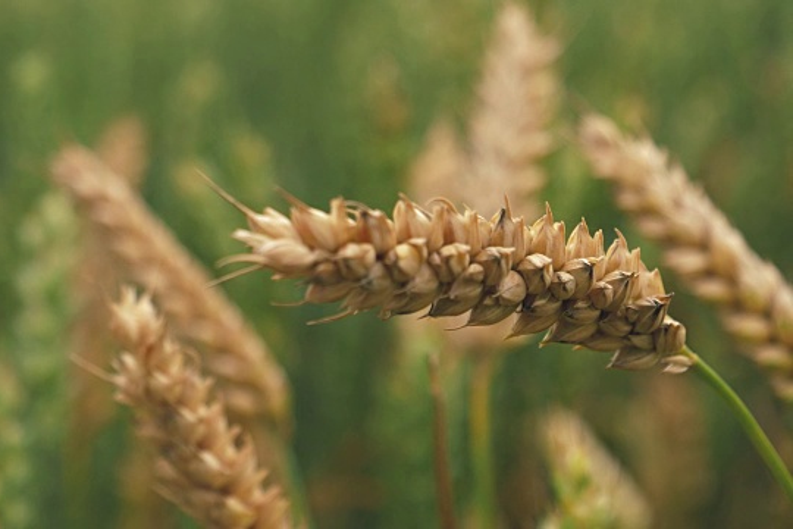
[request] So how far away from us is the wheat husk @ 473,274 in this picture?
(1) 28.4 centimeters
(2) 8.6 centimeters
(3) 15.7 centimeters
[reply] (1)
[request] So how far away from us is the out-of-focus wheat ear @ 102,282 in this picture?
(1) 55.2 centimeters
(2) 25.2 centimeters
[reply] (1)
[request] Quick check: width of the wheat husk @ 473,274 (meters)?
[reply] 0.015 meters
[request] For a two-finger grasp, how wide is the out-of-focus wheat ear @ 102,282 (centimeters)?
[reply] 1.2 centimeters
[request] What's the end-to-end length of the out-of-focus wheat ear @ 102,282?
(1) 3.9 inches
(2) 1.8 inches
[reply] (1)
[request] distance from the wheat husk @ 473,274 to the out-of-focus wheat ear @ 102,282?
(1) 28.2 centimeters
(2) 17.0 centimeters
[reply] (1)
